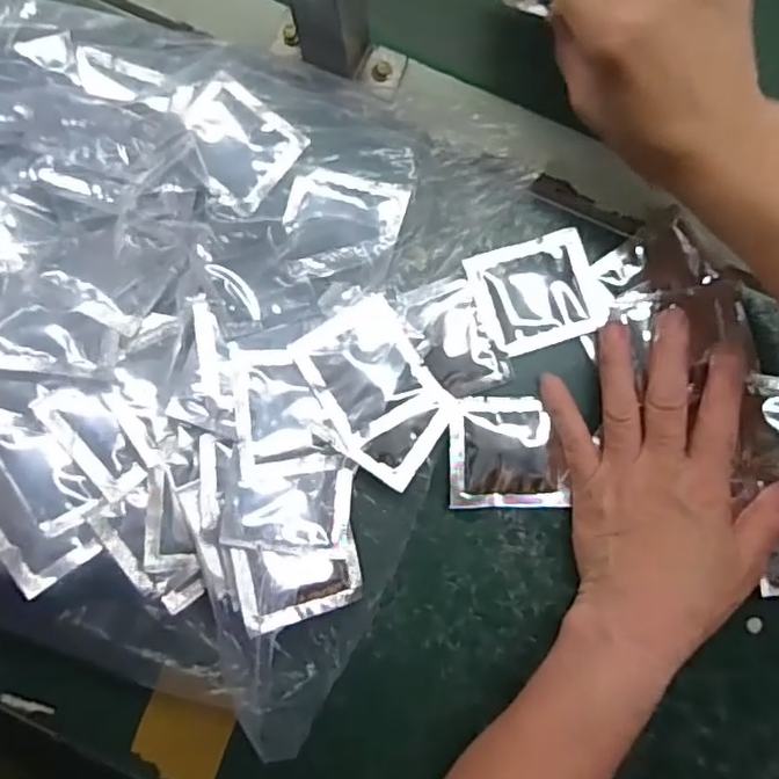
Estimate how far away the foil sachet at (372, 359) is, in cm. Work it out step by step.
Endpoints: (366, 296), (440, 408)
Physical span ≈ 7.7 cm
Span in pixels = sqrt((440 - 366)^2 + (408 - 296)^2) = 134 px
Focal length ≈ 670 px
Depth = focal length * physical span / span in pixels = 670 * 7.7 / 134 = 38.5 cm
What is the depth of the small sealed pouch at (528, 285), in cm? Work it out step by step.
Endpoints: (484, 328), (608, 291)
Physical span ≈ 7.6 cm
Span in pixels = sqrt((608 - 484)^2 + (328 - 291)^2) = 129 px
Depth = focal length * physical span / span in pixels = 670 * 7.6 / 129 = 39.5 cm
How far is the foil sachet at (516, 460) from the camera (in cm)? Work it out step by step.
Endpoints: (449, 476), (565, 476)
Physical span ≈ 6.7 cm
Span in pixels = 565 - 449 = 116 px
Depth = focal length * physical span / span in pixels = 670 * 6.7 / 116 = 38.7 cm
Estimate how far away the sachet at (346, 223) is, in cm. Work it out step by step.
Endpoints: (281, 221), (403, 221)
Physical span ≈ 7.2 cm
Span in pixels = 403 - 281 = 122 px
Depth = focal length * physical span / span in pixels = 670 * 7.2 / 122 = 39.5 cm
